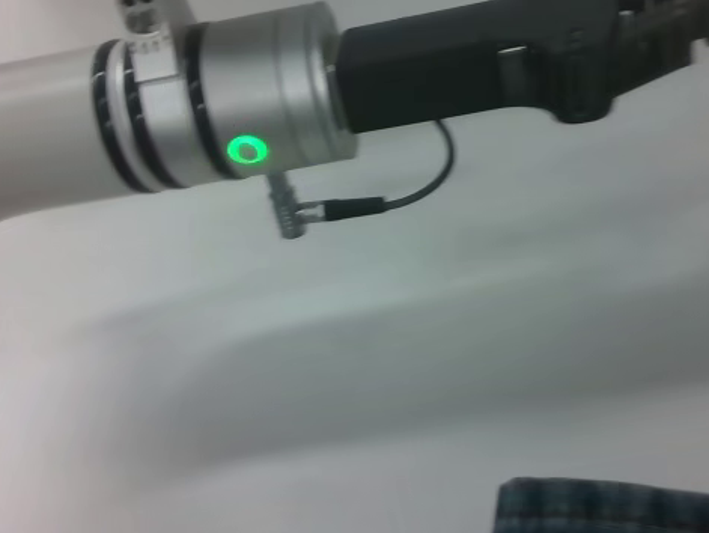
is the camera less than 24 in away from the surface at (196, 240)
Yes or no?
yes
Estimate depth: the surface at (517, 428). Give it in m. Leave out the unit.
0.361
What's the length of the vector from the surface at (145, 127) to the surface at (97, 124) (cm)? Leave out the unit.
1.5
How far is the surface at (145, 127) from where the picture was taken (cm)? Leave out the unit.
28.2
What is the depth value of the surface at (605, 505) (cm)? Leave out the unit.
33.1
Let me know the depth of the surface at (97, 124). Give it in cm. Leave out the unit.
28.3
